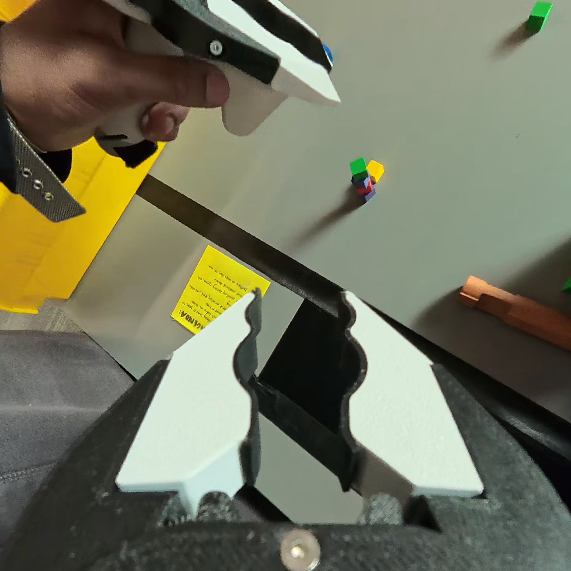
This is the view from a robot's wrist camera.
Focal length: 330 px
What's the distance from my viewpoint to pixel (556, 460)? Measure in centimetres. Close to 18.9 cm.
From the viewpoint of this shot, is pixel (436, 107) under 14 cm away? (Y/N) N
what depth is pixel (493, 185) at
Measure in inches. The camera is 9.4 in from pixel (493, 185).
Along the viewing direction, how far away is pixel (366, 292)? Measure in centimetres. That's 25.8 cm.
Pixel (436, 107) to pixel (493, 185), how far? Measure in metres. Straight line: 0.077 m.
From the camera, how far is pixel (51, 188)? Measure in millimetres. I'd say 203 mm.
